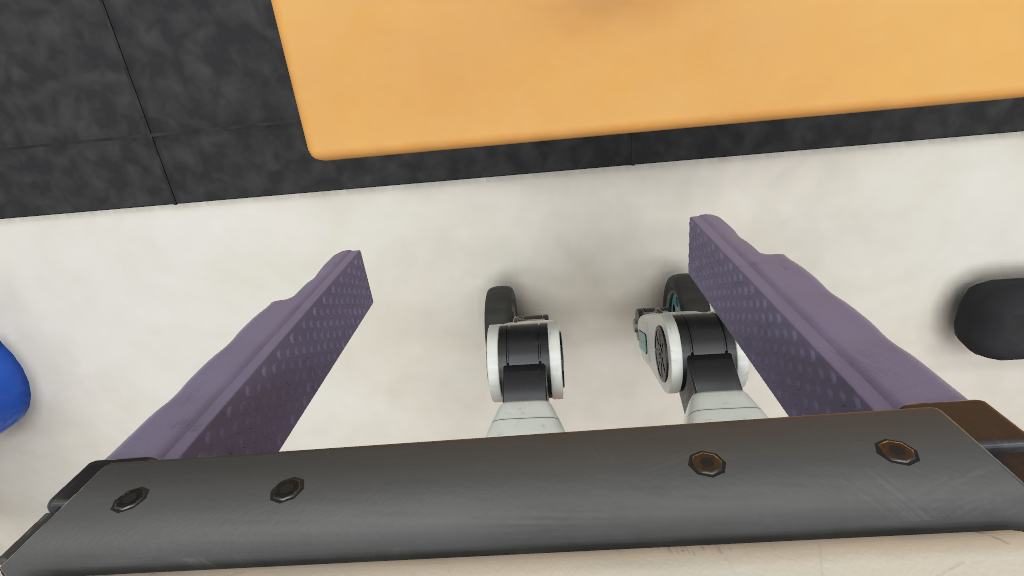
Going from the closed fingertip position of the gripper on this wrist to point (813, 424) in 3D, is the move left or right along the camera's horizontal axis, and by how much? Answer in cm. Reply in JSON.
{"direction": "right", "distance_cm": 3.8}

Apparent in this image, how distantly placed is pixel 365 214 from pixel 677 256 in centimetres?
70.3

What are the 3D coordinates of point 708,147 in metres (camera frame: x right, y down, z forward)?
(0.398, -0.285, 1.051)

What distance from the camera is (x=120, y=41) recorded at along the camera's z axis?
3.345 feet

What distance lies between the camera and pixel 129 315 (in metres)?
1.29

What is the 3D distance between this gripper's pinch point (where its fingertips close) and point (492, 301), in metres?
0.86

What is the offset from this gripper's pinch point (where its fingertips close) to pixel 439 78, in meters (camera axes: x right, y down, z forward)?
(-0.045, -0.104, 0.077)

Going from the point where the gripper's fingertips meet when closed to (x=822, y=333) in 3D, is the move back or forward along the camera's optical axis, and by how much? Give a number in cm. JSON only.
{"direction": "back", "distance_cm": 9.5}

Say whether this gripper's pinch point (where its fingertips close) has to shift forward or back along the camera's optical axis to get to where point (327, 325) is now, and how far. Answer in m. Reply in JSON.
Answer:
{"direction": "back", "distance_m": 0.037}

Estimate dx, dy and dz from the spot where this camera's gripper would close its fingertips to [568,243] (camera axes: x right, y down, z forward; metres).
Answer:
(0.122, -0.089, 0.953)

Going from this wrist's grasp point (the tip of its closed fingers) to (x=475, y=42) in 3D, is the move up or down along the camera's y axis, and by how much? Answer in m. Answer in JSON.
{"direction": "up", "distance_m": 0.120}

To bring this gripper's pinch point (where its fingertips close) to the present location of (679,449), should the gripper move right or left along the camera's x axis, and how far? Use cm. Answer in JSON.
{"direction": "right", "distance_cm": 1.9}

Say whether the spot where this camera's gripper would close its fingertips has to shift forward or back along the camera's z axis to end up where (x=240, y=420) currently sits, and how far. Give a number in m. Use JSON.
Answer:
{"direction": "back", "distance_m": 0.086}

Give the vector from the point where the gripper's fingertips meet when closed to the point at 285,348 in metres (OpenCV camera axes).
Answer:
(-0.068, 0.028, -0.064)

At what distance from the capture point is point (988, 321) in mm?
1072

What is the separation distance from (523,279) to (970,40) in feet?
3.17

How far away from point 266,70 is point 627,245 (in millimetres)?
827

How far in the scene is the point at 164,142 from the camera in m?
1.10

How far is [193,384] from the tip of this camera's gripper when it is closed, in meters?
0.12

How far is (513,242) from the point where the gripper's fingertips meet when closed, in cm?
96.2
